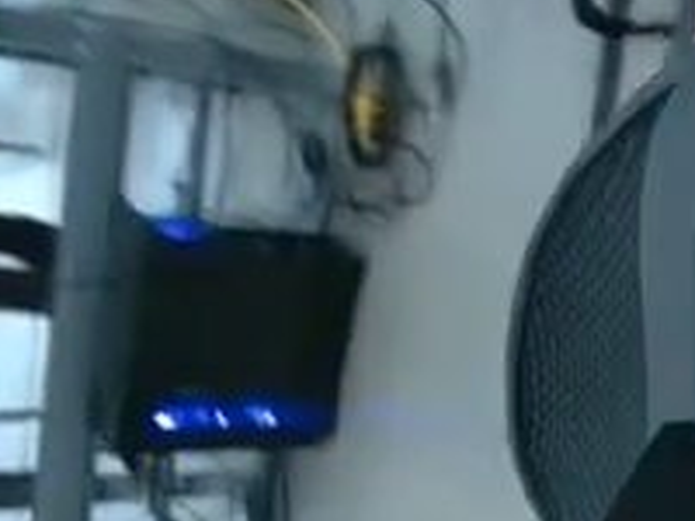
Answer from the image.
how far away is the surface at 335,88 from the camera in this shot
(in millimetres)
Roughly 2627 millimetres

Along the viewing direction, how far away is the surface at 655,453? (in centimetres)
Roughly 9.4 centimetres

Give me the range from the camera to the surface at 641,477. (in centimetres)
Roughly 9.0 centimetres

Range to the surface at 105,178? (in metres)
Roughly 2.531 metres

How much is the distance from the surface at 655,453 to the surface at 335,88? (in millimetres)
Roughly 2566 millimetres

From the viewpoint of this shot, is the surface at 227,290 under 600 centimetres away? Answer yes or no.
Yes

